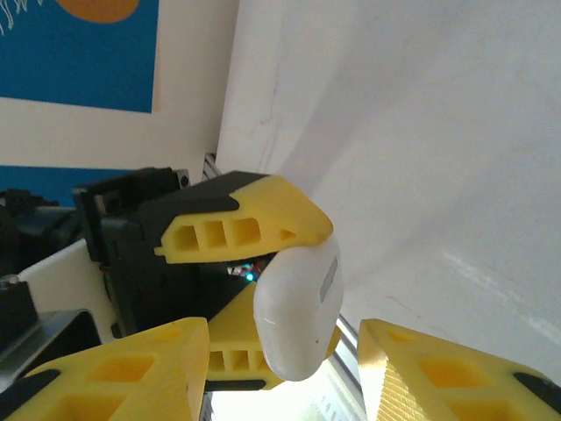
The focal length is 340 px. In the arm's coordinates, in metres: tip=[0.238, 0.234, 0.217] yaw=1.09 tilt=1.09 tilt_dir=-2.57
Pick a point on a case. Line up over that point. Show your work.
Case: pixel (300, 311)
Spot straight below the gripper: (310, 328)
Offset right in the image: about -0.005 m
Offset up in the image: about 0.004 m
Image right, in the arm's axes = (cos(yaw), sin(yaw)) = (cos(1.09), sin(1.09)) = (0.462, 0.887)
Image up, in the arm's axes = (-sin(yaw), cos(yaw)) = (-0.887, 0.462)
Move = offset right * image right + offset up * image up = -0.005 * (0.462, 0.887) + 0.004 * (-0.887, 0.462) = (-0.006, -0.003) m
New position = tip + move = (0.238, 0.234) + (-0.006, -0.003) = (0.232, 0.231) m
Length of the move = sqrt((-0.006)^2 + (-0.003)^2) = 0.007 m
Already lined up (within 0.02 m)? 0.007 < 0.02, so yes
